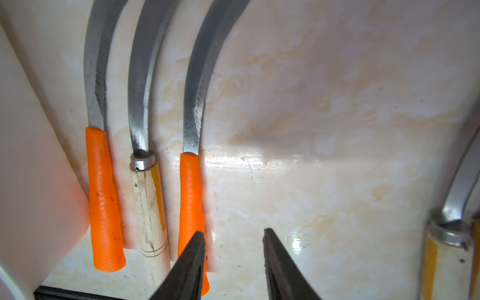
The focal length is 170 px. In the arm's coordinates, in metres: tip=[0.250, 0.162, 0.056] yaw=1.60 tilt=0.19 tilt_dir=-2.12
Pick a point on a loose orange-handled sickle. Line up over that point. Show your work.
Loose orange-handled sickle: pixel (190, 198)
Where the gripper would land: (245, 187)
Gap right in the picture ≈ -0.043 m
Gap up in the picture ≈ -0.007 m
Picture right, in the arm's axes = (cos(yaw), sin(yaw)) = (cos(1.60), sin(1.60)) = (-0.029, 1.000)
Picture up, in the arm's axes = (-sin(yaw), cos(yaw)) = (-1.000, -0.029)
Move = gap right * picture right + gap up * picture up = -0.043 * (-0.029, 1.000) + (-0.007) * (-1.000, -0.029) = (0.008, -0.043) m
Goal = tip + move = (0.250, 0.162) + (0.008, -0.043) = (0.258, 0.119) m
Length of the move = sqrt(0.008^2 + (-0.043)^2) = 0.044 m
Lined up before the move (within 0.02 m)? 0.044 >= 0.02, so no
